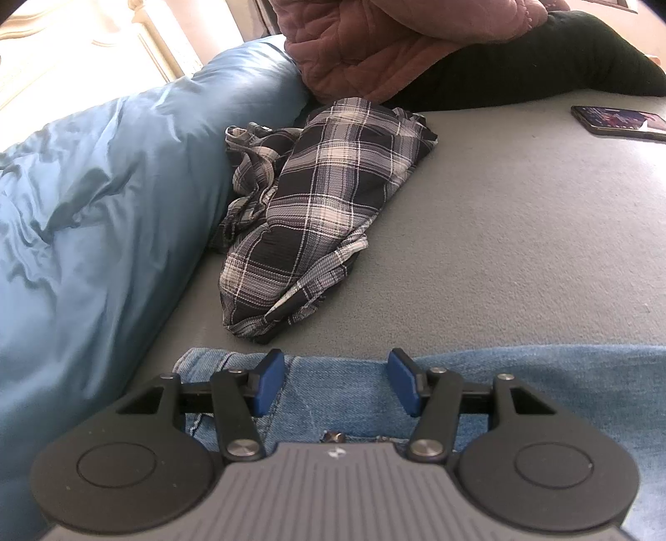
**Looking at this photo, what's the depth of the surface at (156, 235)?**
About 0.230 m

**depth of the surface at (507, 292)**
About 0.164 m

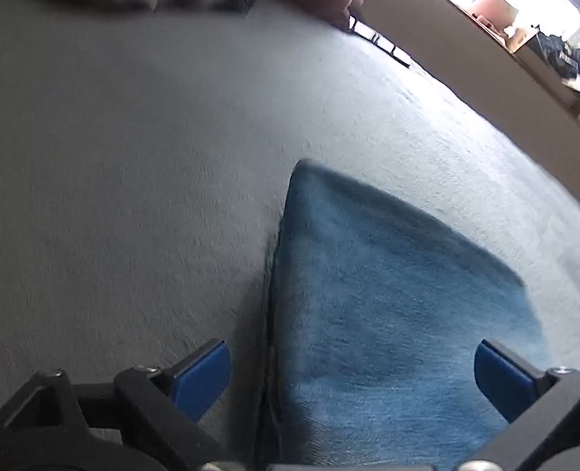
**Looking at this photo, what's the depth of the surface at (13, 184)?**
About 0.182 m

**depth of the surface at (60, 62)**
About 0.250 m

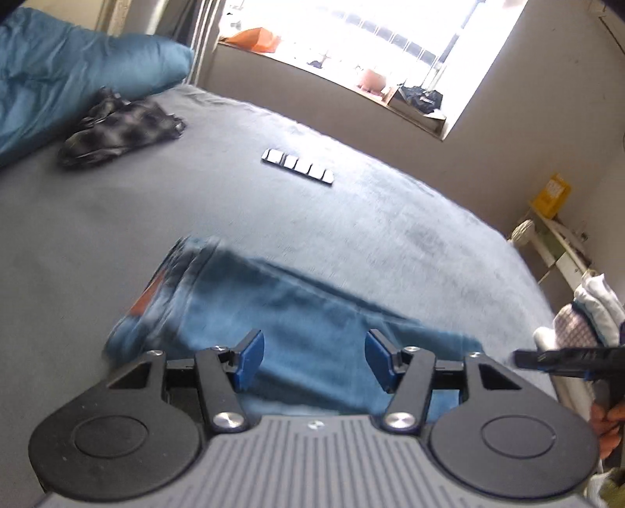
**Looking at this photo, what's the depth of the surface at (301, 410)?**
About 0.237 m

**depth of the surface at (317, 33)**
About 1.546 m

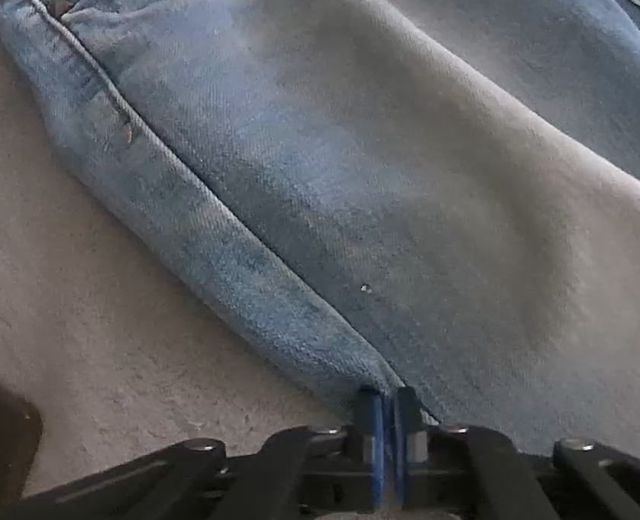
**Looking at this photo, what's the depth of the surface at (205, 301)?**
About 0.175 m

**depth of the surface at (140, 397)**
About 0.172 m

